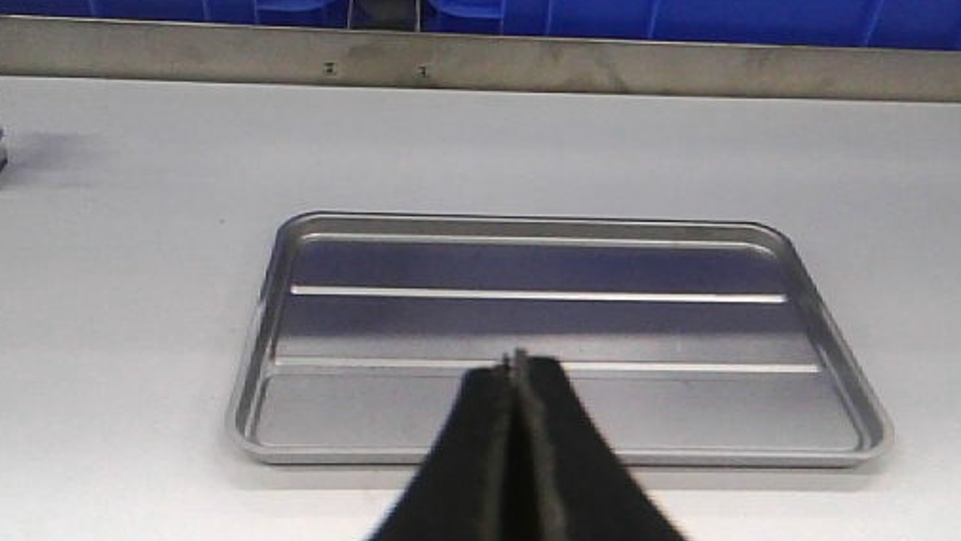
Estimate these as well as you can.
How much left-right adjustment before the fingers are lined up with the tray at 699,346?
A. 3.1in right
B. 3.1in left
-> A
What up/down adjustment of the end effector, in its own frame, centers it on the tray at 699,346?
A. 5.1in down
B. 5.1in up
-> A
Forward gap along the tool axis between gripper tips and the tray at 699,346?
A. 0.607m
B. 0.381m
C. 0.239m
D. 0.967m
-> C
